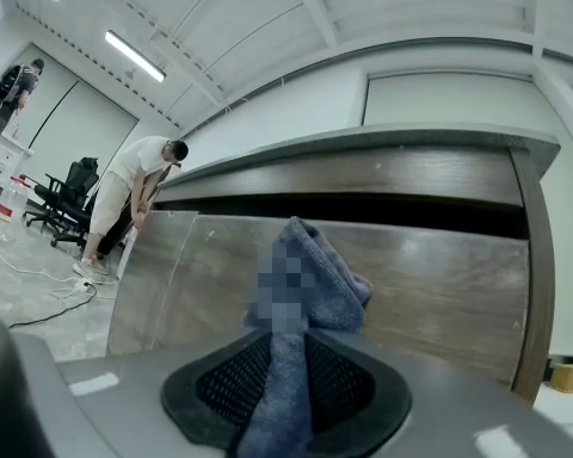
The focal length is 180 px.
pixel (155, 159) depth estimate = 1.37 m
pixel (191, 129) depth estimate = 3.02 m
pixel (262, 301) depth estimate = 0.11 m
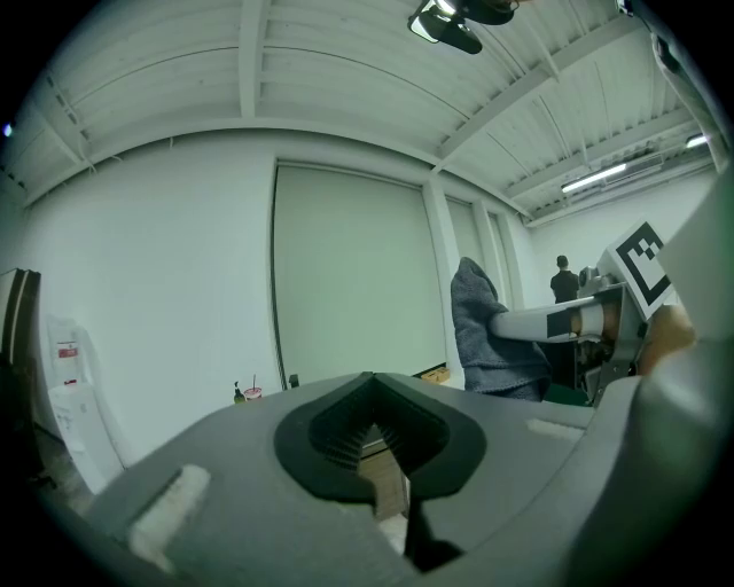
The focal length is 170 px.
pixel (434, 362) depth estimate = 1.52 m
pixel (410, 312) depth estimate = 1.47 m
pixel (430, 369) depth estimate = 1.50 m
